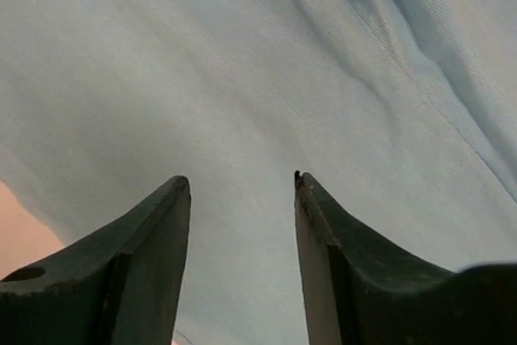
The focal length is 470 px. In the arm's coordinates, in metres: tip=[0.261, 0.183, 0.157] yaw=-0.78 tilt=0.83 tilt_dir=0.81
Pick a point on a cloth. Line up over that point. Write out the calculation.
Cloth: at (389, 17)
Where the gripper would land: (255, 147)
Gap right in the image ≈ 0.077 m
Gap up in the image ≈ 0.074 m
Image right, in the arm's axes = (cos(yaw), sin(yaw)) = (cos(-0.78), sin(-0.78)) = (0.711, -0.703)
Image up, in the arm's axes = (-sin(yaw), cos(yaw)) = (0.703, 0.711)
Move = gap right * image right + gap up * image up = 0.077 * (0.711, -0.703) + 0.074 * (0.703, 0.711) = (0.107, -0.002) m
Target = tip + move = (0.261, 0.183) + (0.107, -0.002) = (0.368, 0.181) m
Distance to move = sqrt(0.107^2 + (-0.002)^2) = 0.107 m
Lined up already (within 0.02 m)? 0.107 >= 0.02, so no
